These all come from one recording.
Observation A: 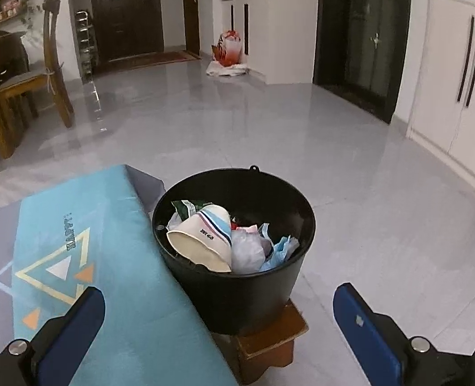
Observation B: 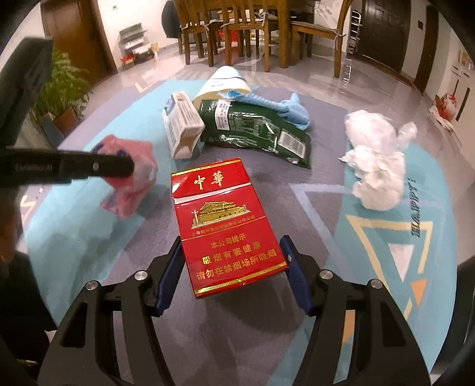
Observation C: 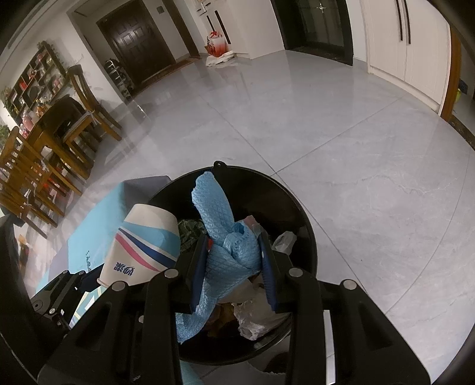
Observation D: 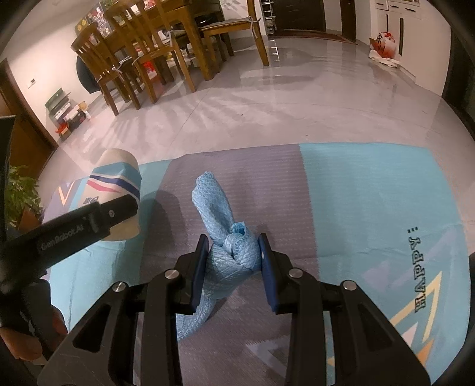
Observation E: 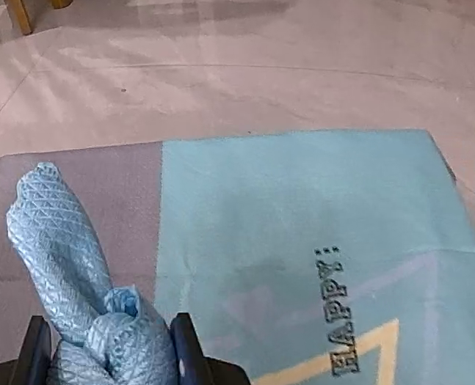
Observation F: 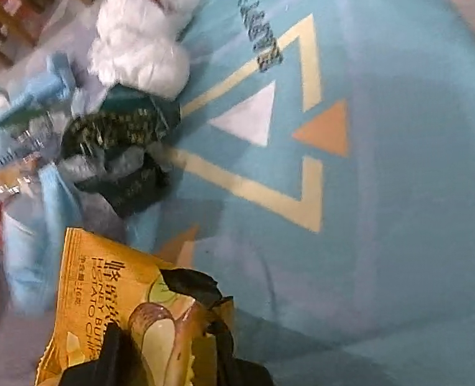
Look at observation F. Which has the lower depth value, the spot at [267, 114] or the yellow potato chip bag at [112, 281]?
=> The yellow potato chip bag at [112, 281].
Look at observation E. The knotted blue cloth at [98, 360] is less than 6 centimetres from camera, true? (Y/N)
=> N.
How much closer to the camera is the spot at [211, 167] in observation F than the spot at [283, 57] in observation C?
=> 120.7 centimetres.
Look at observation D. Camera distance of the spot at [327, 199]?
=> About 15.7 centimetres.
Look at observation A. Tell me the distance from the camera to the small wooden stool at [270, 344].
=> About 39.1 centimetres.
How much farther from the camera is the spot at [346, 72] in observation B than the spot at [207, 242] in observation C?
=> 119.6 centimetres.
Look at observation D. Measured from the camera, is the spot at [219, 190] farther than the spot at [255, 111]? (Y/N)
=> N.
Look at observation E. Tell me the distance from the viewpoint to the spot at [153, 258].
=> About 29.0 centimetres.
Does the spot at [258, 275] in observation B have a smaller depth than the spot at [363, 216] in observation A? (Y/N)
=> Y.
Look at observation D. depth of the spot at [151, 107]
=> About 119.3 centimetres.
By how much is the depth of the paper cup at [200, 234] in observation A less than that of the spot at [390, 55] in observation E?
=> 79.5 centimetres.
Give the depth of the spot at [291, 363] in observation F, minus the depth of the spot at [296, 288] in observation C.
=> 8.0 centimetres.
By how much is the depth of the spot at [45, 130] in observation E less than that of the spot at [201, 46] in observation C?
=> 141.4 centimetres.
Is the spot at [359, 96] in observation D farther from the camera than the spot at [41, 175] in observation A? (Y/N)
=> N.
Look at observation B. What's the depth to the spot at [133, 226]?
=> About 16.1 centimetres.
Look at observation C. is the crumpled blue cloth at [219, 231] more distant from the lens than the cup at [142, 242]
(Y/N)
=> N.
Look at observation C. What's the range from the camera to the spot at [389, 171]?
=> About 49.0 centimetres.
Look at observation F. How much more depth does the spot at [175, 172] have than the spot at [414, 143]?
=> About 5.8 centimetres.
